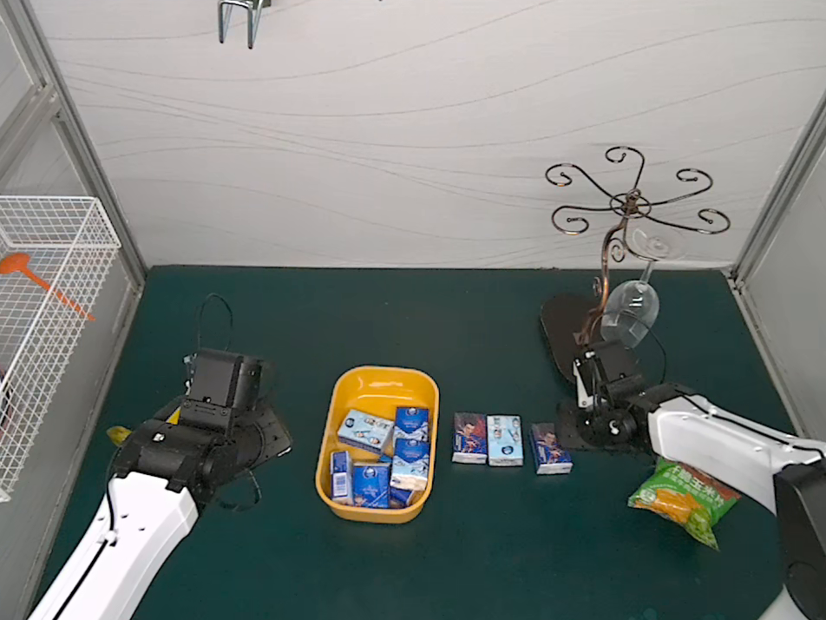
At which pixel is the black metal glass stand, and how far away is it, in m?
(571, 326), 1.115 m
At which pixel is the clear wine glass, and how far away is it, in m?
(630, 314), 0.907 m
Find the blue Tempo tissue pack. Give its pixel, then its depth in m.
(370, 483), 0.900 m
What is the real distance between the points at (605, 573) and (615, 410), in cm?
29.1
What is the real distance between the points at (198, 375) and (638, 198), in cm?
62.7
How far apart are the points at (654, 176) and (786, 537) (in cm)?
56.7
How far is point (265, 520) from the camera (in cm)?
91.3
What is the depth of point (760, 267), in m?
1.229
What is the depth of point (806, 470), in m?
0.503
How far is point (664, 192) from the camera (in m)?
0.871
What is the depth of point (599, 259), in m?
0.989
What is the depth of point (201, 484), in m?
0.536
